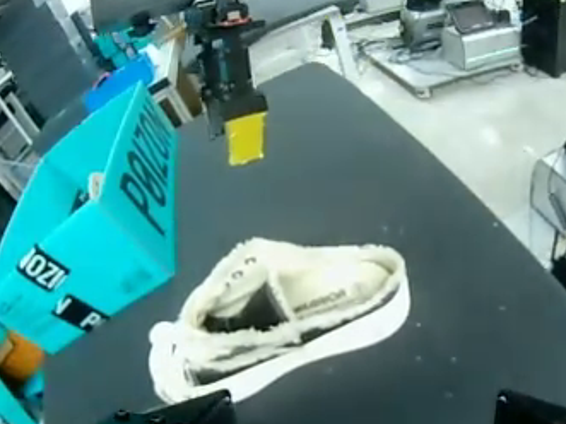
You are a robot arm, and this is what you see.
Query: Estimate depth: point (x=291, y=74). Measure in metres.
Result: 0.758
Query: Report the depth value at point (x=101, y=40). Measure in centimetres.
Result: 153.6
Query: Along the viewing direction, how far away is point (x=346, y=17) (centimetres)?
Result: 287.2
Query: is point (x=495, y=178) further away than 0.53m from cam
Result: yep
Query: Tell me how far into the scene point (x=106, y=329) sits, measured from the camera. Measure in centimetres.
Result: 45.5
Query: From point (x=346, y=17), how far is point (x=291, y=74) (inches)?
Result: 102.5
